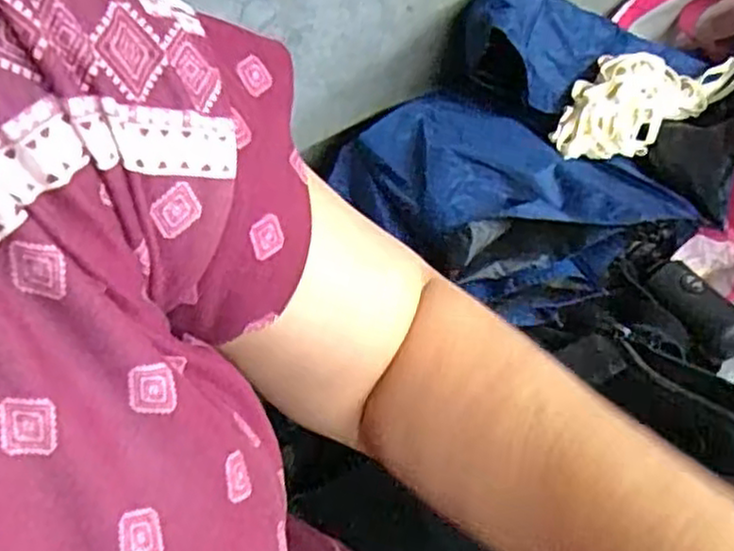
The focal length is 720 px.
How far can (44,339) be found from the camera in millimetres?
179

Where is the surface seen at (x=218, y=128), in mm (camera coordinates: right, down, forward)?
(-44, -44, 216)

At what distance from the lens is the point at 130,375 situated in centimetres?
19.1

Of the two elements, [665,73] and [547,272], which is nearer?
[547,272]

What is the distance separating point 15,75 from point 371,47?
0.391 meters

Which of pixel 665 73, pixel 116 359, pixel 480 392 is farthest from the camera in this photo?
pixel 665 73

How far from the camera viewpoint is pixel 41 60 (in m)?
0.173

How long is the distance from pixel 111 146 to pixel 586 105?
1.232 feet

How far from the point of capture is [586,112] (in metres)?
0.480

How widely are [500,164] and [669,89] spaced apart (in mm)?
152

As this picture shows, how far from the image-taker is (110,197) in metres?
0.192

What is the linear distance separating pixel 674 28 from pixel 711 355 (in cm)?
34.1

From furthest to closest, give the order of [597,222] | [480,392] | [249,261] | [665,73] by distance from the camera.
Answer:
[665,73], [597,222], [480,392], [249,261]

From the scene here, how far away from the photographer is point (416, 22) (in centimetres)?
53.8

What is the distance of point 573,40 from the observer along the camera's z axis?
20.56 inches

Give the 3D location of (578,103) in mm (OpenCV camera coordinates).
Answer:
(148, -121, 490)

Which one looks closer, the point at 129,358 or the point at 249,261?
the point at 129,358

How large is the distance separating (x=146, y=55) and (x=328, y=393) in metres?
0.149

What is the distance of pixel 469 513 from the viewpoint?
27.8cm

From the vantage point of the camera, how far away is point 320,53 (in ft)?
1.694

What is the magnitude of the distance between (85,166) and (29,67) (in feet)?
0.086

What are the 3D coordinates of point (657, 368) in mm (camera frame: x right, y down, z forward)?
(156, 50, 380)
